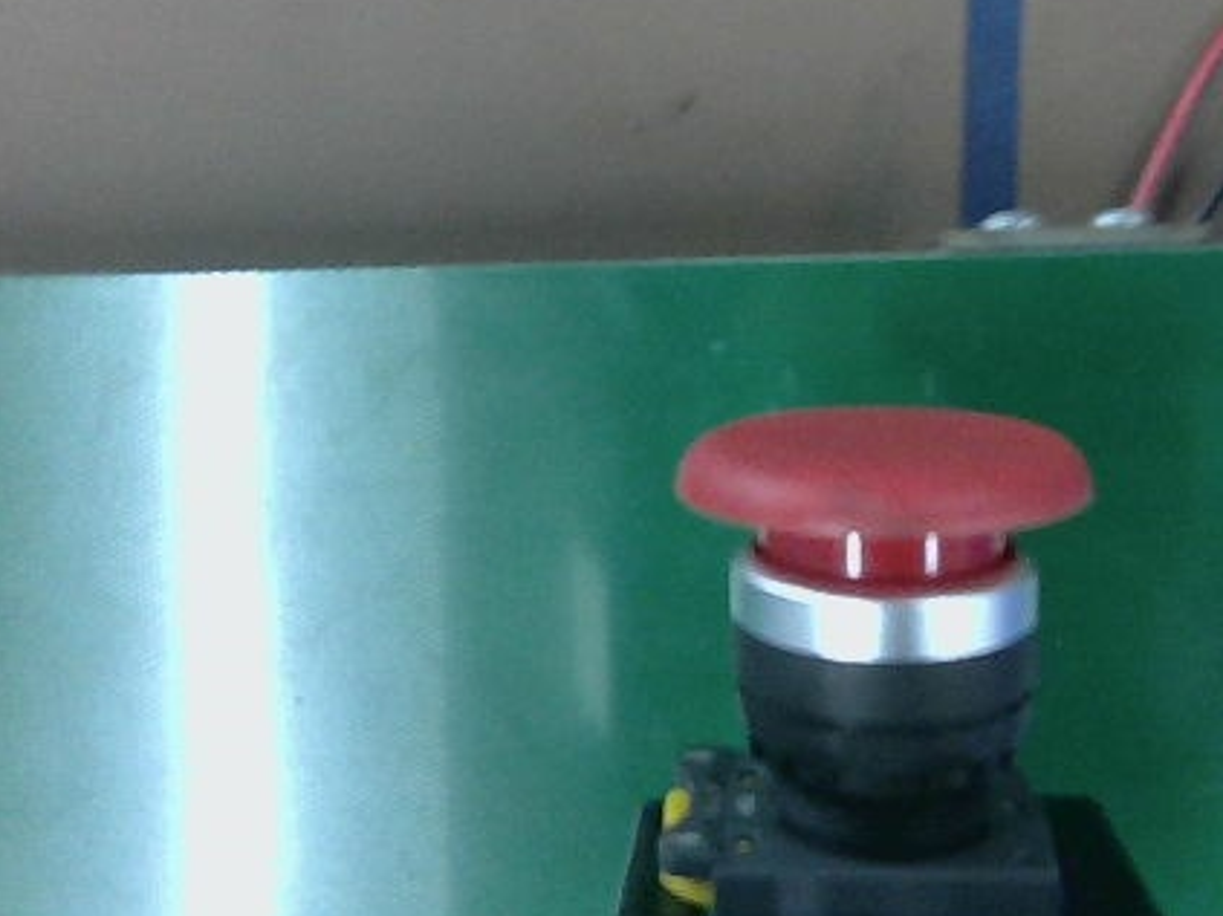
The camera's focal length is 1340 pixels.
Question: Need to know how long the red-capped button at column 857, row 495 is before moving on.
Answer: 4cm.

